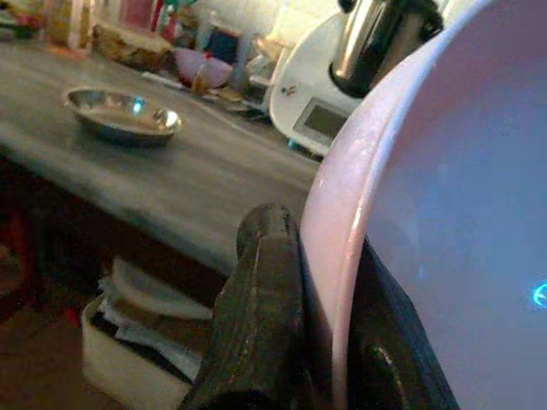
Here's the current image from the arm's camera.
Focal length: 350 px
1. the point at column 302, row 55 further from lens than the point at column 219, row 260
yes
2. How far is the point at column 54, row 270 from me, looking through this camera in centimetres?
97.1cm
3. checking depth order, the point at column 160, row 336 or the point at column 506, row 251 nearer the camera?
the point at column 506, row 251
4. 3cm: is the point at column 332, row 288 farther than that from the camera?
yes
